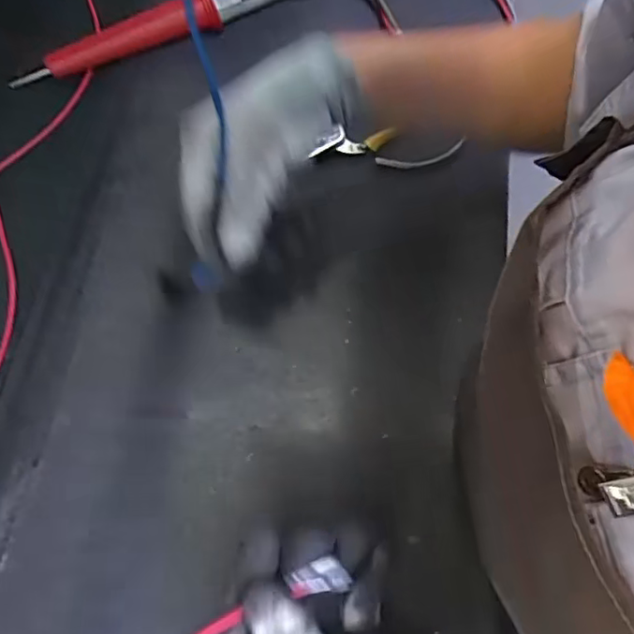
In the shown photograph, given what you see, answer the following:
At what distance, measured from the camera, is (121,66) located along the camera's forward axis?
545 millimetres

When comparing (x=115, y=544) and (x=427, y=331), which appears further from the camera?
(x=427, y=331)

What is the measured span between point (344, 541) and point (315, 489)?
0.324ft

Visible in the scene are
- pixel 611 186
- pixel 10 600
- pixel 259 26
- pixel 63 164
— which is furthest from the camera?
pixel 259 26

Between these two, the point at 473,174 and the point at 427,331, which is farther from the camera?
the point at 473,174

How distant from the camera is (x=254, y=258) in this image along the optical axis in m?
0.372

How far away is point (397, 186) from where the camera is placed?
1.583 ft

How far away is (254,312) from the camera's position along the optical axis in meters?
0.432

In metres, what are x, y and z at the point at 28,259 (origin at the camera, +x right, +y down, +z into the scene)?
(-0.216, -0.043, 0.466)

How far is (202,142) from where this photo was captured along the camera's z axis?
1.150 feet

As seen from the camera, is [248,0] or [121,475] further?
[248,0]

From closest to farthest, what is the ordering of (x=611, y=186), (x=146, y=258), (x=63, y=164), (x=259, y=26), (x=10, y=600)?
(x=611, y=186), (x=10, y=600), (x=146, y=258), (x=63, y=164), (x=259, y=26)

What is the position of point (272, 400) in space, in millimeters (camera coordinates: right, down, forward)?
(-30, 57, 413)

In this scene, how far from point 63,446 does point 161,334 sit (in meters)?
0.095

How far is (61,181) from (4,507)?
25.3 centimetres

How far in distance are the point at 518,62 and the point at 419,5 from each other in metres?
0.261

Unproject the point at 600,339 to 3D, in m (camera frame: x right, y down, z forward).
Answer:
(0.109, 0.009, 0.220)

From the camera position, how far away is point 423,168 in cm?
48.3

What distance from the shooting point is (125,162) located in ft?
1.658

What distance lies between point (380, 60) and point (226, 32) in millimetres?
275

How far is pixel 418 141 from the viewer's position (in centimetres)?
47.6

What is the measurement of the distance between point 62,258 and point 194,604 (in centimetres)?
26.6

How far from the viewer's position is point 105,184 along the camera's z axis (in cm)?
50.0
